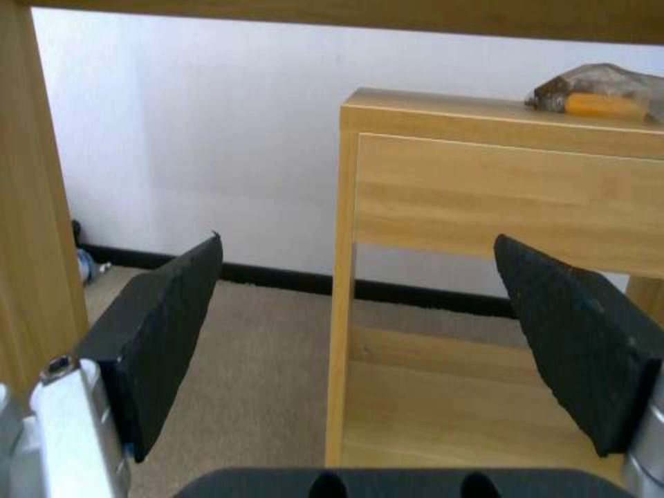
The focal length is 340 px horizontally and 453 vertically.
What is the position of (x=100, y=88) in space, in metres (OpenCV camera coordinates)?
(-0.668, -0.352, 0.964)

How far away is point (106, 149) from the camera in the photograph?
1.017 metres

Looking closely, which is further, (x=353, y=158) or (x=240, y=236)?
(x=240, y=236)

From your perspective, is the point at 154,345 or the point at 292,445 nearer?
the point at 154,345

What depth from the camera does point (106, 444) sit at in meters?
0.063

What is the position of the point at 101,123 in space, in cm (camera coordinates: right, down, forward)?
(-68.7, -28.4, 99.5)

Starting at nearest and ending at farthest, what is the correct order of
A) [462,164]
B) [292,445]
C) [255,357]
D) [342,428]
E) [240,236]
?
1. [462,164]
2. [342,428]
3. [292,445]
4. [255,357]
5. [240,236]

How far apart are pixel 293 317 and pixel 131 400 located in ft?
2.934

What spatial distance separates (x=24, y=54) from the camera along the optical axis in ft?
2.131

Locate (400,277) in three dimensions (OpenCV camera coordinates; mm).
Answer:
(205, 61, 1017)

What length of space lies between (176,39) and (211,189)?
31.5 centimetres

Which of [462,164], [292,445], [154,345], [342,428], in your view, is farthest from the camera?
[292,445]

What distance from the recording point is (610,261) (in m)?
0.285

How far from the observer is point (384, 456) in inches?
20.37

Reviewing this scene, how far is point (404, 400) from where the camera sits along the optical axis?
23.94 inches

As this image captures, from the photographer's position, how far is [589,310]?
82mm

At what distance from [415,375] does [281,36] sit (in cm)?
70.1

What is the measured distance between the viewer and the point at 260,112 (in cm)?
93.2

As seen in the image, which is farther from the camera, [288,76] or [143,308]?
[288,76]

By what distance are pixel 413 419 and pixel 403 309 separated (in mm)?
462

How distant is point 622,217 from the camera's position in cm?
27.4

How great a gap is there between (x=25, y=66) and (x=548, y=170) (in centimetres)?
89.2

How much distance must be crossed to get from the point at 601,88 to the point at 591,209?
16.1 centimetres
